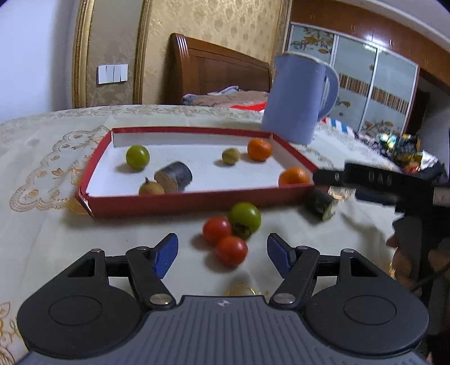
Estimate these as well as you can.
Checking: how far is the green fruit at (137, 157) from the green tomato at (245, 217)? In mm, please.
171
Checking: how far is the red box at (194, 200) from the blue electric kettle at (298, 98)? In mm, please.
408
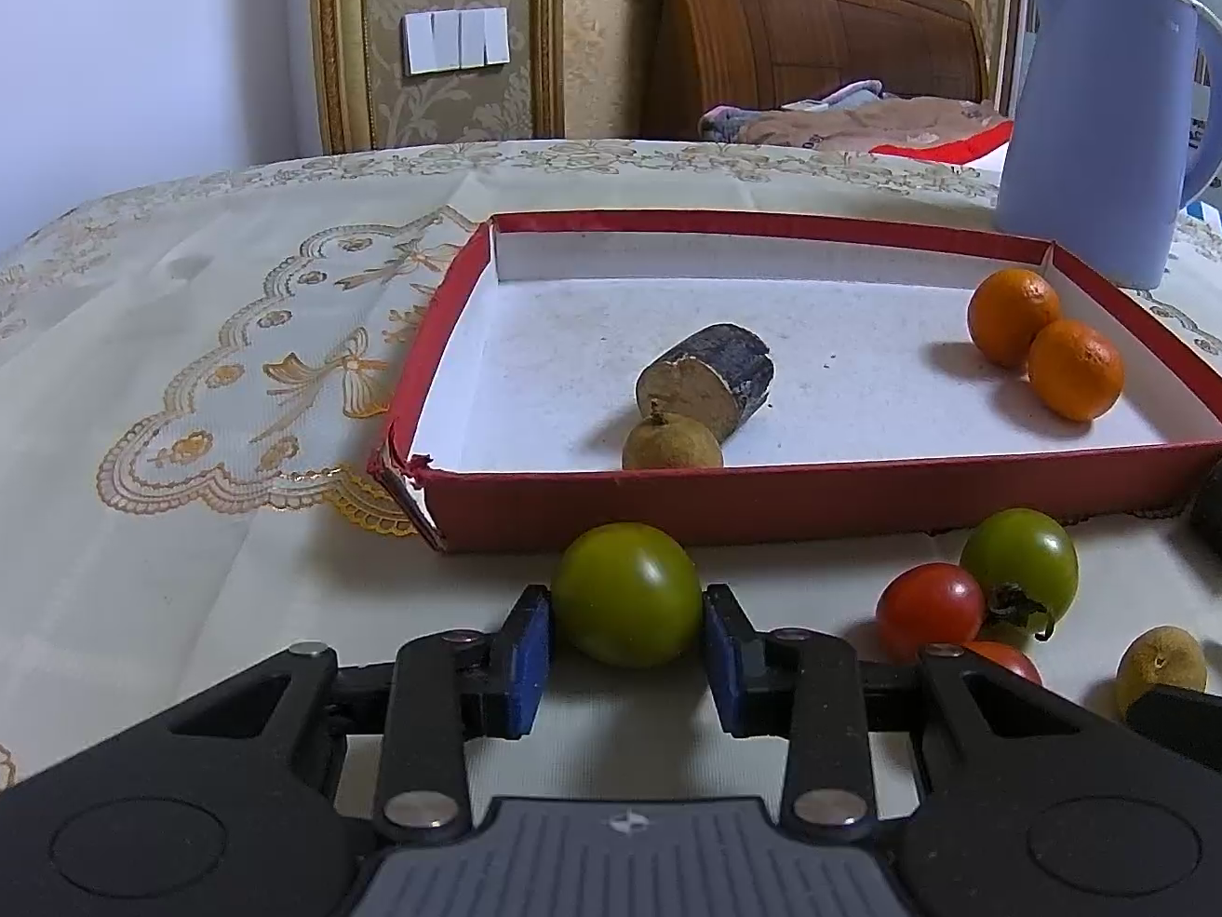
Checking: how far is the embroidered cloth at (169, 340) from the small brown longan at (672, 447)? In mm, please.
270
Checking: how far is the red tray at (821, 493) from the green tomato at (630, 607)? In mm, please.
65
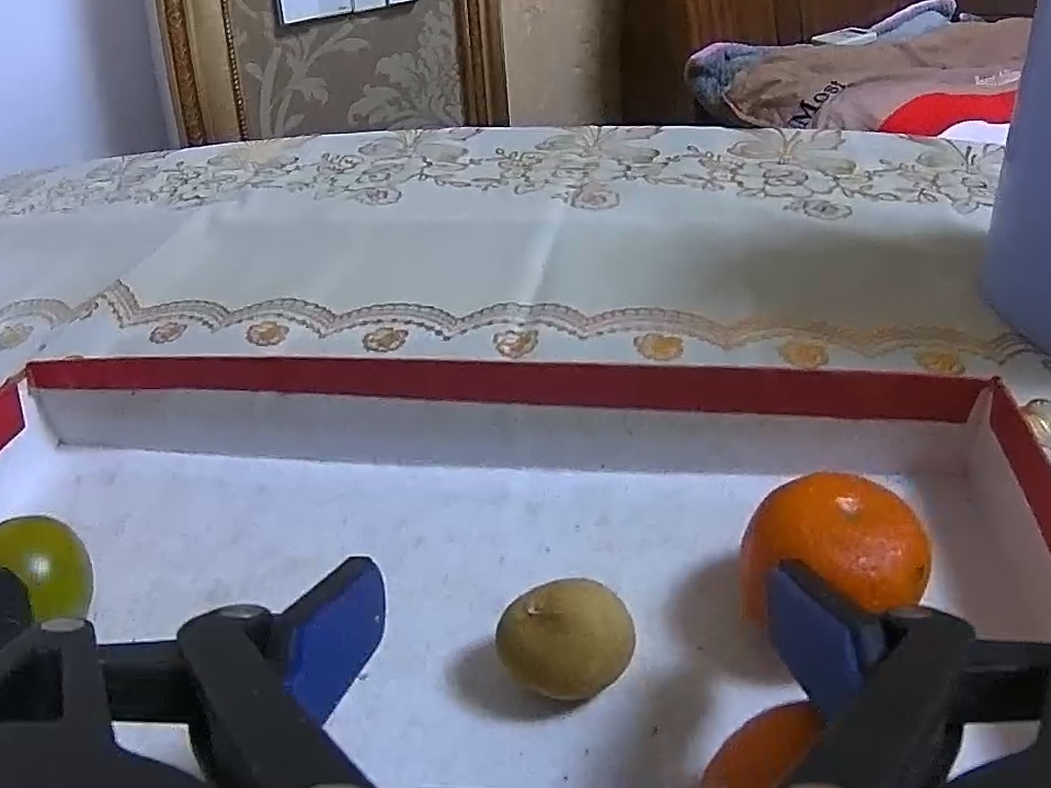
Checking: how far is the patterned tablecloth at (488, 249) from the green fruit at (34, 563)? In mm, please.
253
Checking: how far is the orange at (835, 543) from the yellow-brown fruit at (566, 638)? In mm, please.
62
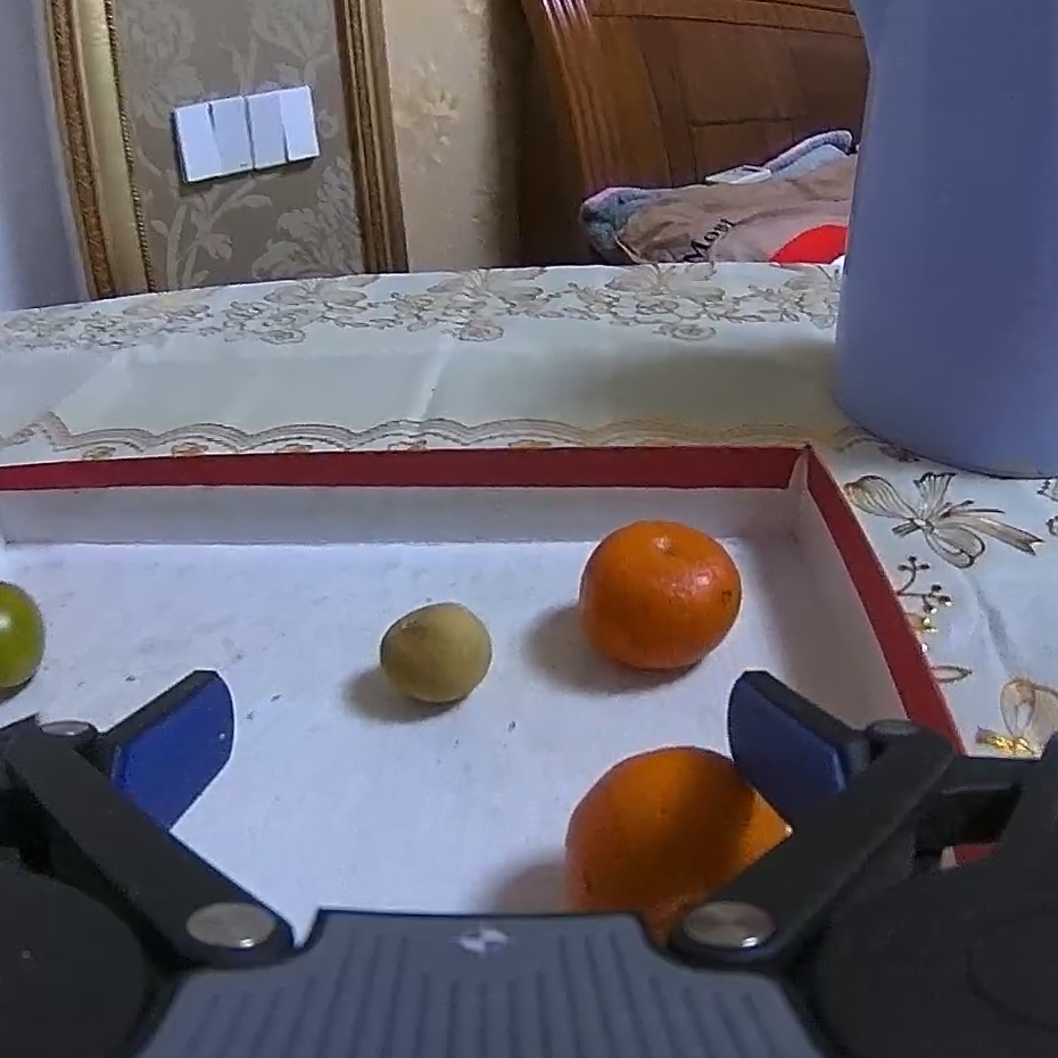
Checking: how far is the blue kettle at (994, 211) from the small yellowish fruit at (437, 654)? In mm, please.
273
